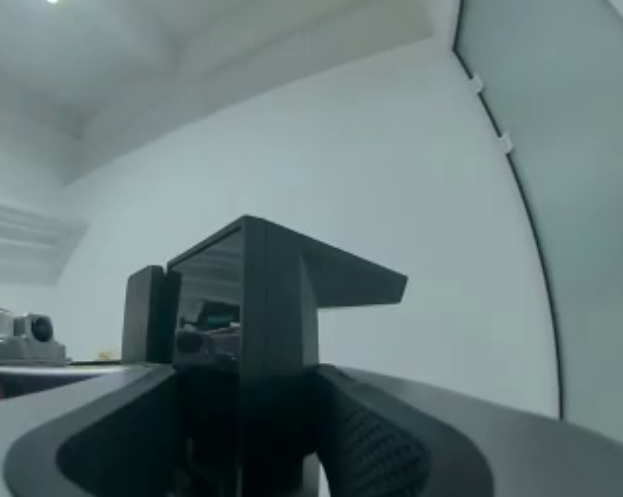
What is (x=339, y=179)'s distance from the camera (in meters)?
1.532

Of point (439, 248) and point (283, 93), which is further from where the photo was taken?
point (283, 93)

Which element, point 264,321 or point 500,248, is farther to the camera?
point 500,248

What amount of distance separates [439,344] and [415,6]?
6.427ft

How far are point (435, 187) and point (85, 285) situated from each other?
2482 mm

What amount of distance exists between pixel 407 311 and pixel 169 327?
53.85 inches

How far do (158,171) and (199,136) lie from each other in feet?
1.344

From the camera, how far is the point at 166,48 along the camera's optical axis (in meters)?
1.850

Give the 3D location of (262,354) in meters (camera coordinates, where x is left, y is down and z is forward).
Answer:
(0.016, 0.037, 0.099)

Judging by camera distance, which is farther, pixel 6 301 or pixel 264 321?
pixel 6 301

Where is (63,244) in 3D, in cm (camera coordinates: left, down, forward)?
(215.3, 1.2, 204.2)

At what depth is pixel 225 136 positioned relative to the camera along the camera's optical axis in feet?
5.794

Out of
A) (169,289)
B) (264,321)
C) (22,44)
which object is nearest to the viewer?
(264,321)

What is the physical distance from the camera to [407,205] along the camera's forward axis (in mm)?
1431

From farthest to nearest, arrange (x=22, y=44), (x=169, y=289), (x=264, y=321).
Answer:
(x=22, y=44)
(x=169, y=289)
(x=264, y=321)

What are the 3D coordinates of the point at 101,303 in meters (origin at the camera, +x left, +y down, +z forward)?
(1.523, 0.448, 1.835)

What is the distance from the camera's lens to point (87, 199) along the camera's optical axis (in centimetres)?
206.7

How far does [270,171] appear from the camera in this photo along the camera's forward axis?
64.68 inches

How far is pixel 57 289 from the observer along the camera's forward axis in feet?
6.597

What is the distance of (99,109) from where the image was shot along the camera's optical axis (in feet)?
7.385

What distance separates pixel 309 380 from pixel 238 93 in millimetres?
2091

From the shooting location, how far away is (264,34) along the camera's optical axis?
1826 mm

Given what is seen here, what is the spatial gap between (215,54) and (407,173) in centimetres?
170.8
